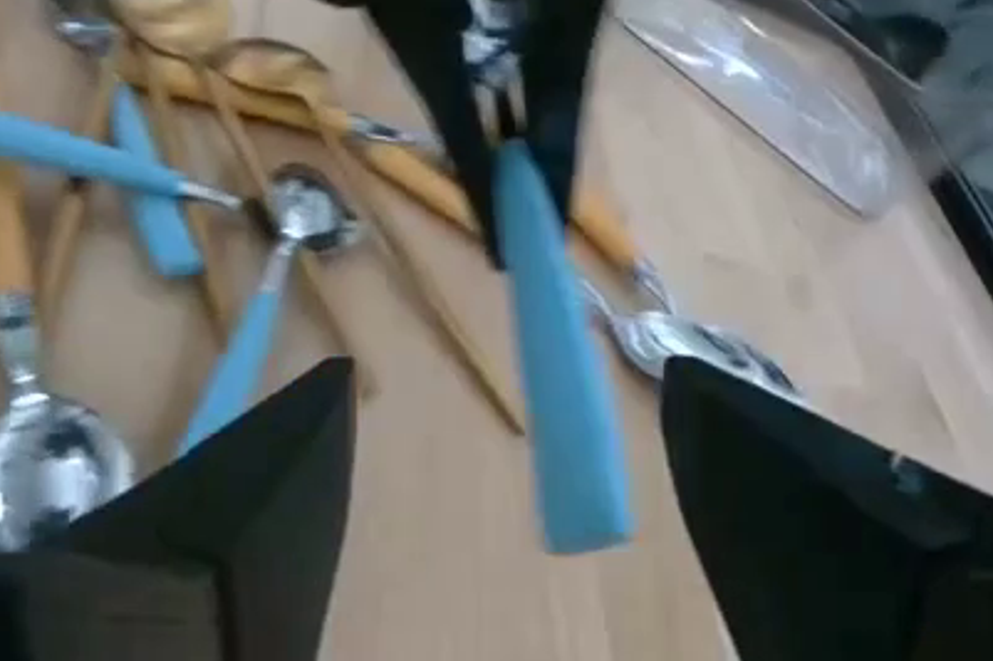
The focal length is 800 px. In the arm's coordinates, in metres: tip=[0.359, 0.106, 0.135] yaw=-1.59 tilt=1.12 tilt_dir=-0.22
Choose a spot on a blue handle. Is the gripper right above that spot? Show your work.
Blue handle: at (578, 444)
Going straight down, the gripper lands at: (265, 651)
Error right in the picture ≈ 0.023 m
Error up in the picture ≈ 0.005 m
Picture right, in the arm's axes = (cos(yaw), sin(yaw)) = (cos(-1.59), sin(-1.59)) = (-0.019, -1.000)
Picture up, in the arm's axes = (-sin(yaw), cos(yaw)) = (1.000, -0.019)
Move = error right * picture right + error up * picture up = 0.023 * (-0.019, -1.000) + 0.005 * (1.000, -0.019) = (0.005, -0.023) m
Target = tip + move = (0.359, 0.106) + (0.005, -0.023) = (0.364, 0.083) m
Distance to move = sqrt(0.005^2 + (-0.023)^2) = 0.024 m
Lined up (within 0.02 m)? 0.024 >= 0.02, so no
